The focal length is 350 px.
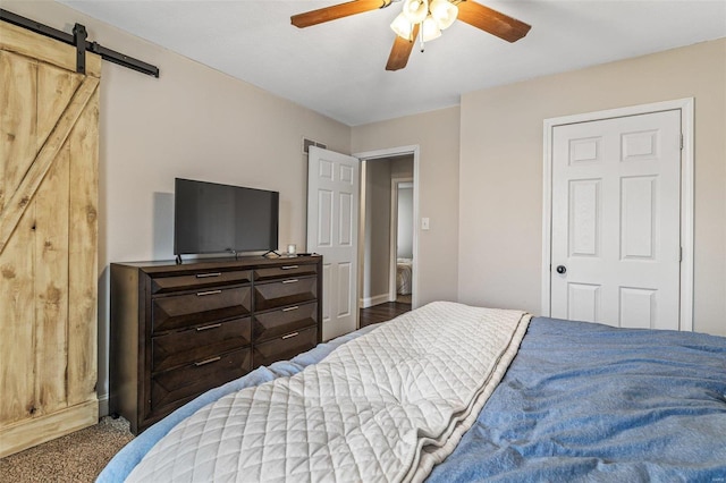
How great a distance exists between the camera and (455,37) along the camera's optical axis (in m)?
2.36

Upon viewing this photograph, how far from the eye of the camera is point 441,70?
2.83m

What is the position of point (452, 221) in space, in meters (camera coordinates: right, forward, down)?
(0.91, 3.60, -0.20)

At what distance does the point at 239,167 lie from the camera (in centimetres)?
308

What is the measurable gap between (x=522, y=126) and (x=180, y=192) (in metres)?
2.76

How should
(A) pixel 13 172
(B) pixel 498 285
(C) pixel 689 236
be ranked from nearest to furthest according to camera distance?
(A) pixel 13 172, (C) pixel 689 236, (B) pixel 498 285

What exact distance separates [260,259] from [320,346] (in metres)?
1.61

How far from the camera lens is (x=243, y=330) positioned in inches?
99.5

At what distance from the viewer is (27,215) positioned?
1858 mm

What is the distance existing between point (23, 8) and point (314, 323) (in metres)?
2.76

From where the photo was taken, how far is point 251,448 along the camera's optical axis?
68 cm

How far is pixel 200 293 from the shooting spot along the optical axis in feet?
7.41

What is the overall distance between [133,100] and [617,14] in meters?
3.11

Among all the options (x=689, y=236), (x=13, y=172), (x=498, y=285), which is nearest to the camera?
(x=13, y=172)

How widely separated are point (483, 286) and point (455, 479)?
106 inches

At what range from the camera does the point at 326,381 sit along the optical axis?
1.01 metres

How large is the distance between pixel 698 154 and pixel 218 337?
3.49 m

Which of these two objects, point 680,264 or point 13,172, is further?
point 680,264

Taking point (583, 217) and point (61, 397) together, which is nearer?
point (61, 397)

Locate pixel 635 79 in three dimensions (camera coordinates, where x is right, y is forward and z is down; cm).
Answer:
(202, 260, -120)

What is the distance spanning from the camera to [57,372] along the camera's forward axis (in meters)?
1.96

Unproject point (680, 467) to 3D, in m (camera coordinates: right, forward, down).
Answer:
(0.60, 0.67, 0.43)

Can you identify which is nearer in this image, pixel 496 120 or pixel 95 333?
pixel 95 333
